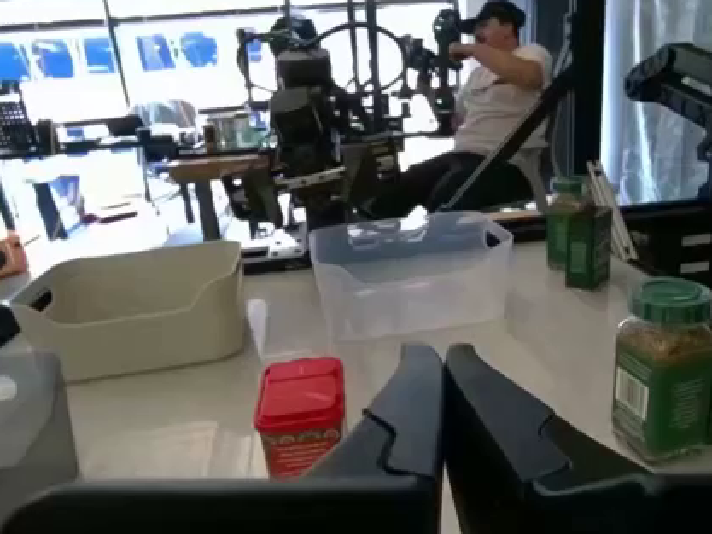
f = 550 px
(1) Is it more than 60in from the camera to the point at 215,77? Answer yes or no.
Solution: yes
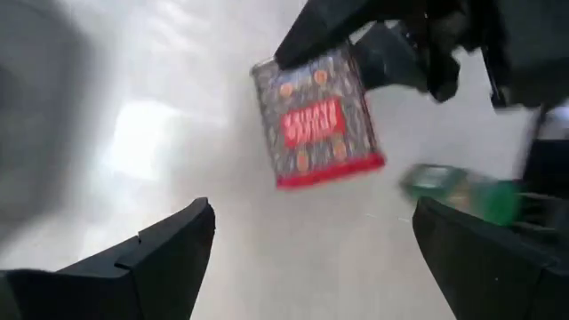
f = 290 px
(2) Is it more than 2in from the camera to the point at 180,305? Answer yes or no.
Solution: yes
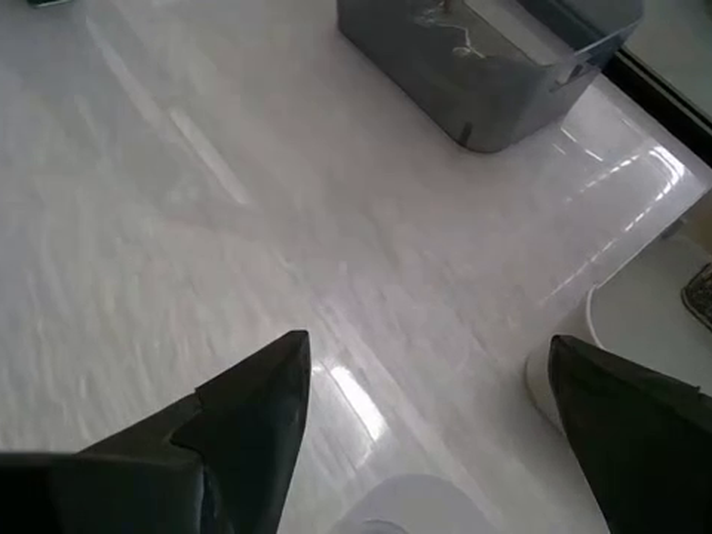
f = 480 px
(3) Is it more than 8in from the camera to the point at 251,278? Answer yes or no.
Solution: yes
